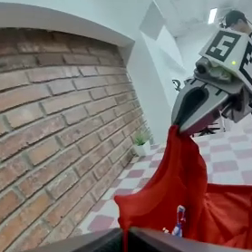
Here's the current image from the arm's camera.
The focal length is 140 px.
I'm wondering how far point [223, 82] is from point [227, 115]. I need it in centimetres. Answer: 7.4 cm
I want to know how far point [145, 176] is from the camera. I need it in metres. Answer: 0.519 m
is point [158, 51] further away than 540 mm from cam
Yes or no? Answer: yes
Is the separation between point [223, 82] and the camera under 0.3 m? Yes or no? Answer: yes
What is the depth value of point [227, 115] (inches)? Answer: 9.4 in
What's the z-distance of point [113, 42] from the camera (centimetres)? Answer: 81.2 cm
